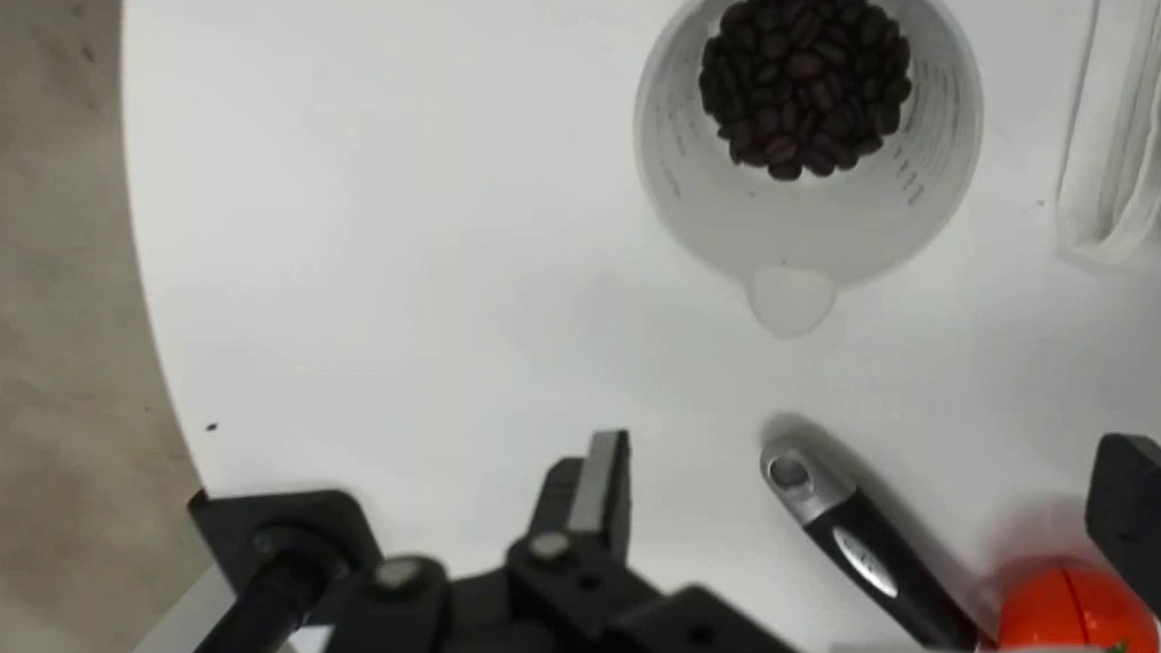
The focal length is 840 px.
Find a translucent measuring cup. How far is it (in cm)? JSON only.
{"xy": [802, 237], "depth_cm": 29.8}
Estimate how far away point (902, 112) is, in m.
0.271
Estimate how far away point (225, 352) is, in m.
0.356
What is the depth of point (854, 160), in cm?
27.1
